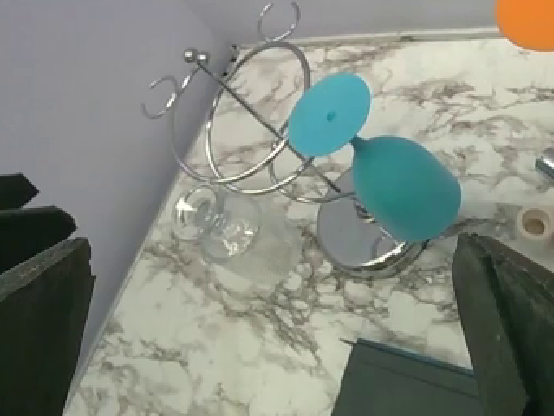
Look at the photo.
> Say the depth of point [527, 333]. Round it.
11 cm.
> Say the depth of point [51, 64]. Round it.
87 cm.
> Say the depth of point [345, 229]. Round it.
73 cm.
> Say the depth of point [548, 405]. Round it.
10 cm.
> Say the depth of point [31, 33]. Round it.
84 cm.
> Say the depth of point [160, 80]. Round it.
99 cm.
